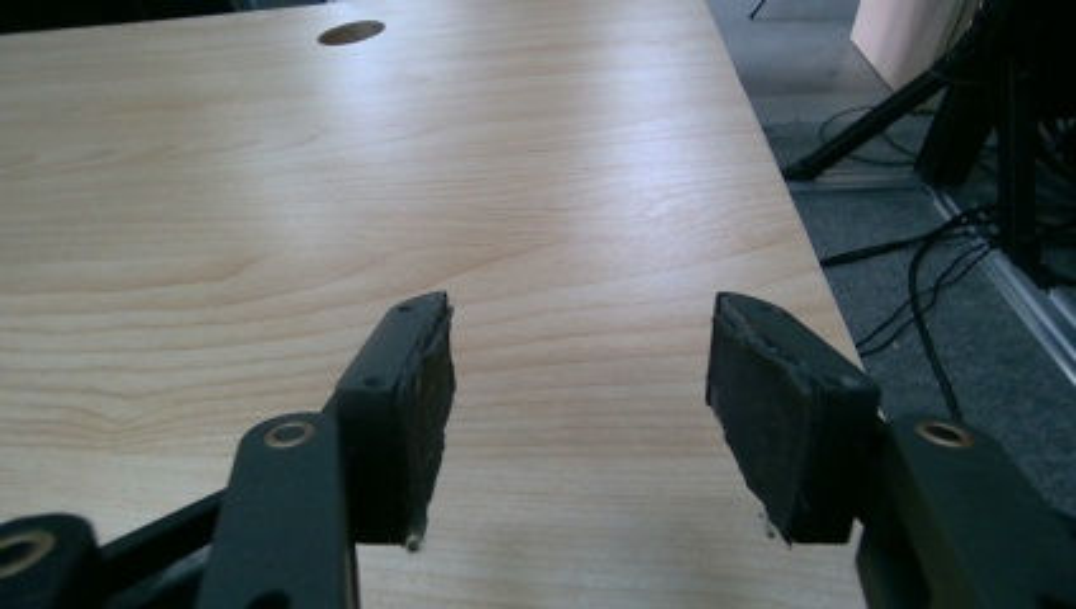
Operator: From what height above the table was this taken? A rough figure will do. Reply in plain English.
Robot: The camera is at 0.12 meters.
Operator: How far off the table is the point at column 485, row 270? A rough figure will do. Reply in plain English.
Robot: It's 0.00 meters up.
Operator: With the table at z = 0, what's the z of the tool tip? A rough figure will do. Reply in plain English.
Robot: I'd estimate 0.04 meters.
